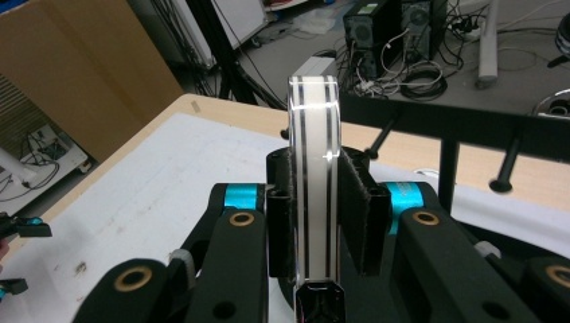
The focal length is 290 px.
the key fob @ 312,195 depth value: 95 mm.
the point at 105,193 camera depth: 546 mm.
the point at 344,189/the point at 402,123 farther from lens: The point at 402,123.
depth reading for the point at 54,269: 450 mm.
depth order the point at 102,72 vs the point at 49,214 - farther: The point at 102,72.
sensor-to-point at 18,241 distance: 537 mm.
